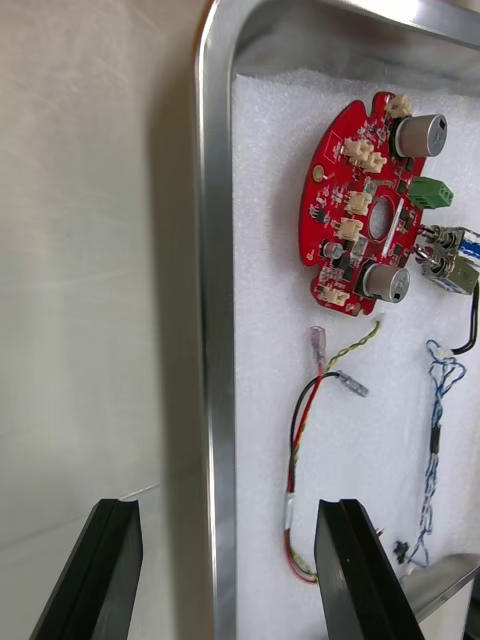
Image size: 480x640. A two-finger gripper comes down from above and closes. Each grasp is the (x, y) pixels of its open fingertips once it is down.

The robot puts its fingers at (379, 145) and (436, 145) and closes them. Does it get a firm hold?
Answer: Yes

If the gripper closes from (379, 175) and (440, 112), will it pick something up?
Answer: Yes

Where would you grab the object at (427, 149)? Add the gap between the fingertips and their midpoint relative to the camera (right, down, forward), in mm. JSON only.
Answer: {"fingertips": [[396, 194], [424, 80]], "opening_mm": 50, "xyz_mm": [79, -80, 173]}

